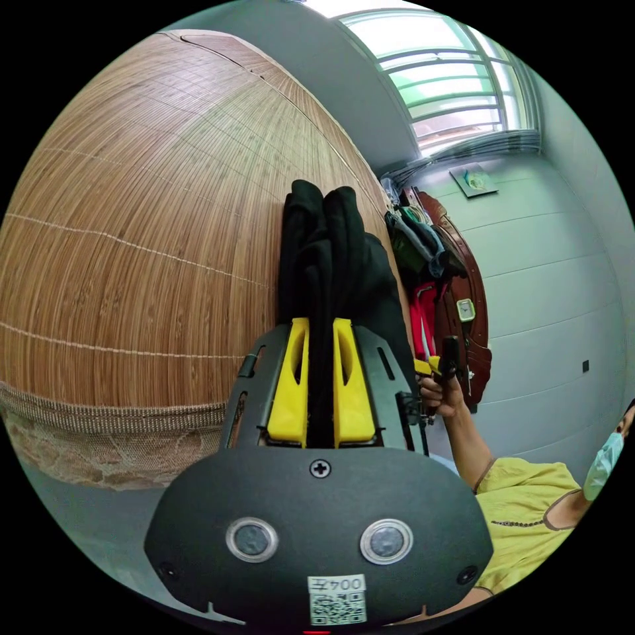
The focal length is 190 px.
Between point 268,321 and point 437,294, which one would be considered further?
point 437,294

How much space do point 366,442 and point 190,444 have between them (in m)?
0.136

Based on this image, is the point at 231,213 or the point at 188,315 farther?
the point at 231,213

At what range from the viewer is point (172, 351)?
0.369 ft

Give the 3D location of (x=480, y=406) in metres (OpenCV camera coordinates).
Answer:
(1.453, 0.746, 1.222)

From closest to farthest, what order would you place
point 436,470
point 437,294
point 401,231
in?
point 436,470 → point 401,231 → point 437,294

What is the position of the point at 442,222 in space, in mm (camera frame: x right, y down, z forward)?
(1354, -1129, 1642)

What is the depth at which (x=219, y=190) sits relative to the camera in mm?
161

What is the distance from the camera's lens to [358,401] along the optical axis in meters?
0.074

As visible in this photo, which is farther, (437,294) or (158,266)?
(437,294)

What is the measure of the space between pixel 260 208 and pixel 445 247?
118.3 cm

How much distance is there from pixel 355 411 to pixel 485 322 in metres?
1.921

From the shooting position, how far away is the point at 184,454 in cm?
10.1

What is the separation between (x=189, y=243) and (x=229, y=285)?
55 millimetres

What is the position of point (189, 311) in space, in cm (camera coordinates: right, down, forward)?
(-10.5, -1.0, 12.8)

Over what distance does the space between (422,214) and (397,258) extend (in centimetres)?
66.9

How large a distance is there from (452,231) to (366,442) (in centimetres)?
231.5

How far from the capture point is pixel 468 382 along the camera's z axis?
1.239 meters

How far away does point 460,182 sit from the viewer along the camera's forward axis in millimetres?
1557

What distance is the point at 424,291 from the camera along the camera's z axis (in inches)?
46.24

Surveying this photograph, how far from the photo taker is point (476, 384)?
1.220m

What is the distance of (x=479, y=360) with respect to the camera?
4.096ft

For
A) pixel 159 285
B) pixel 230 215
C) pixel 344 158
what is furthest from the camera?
pixel 344 158
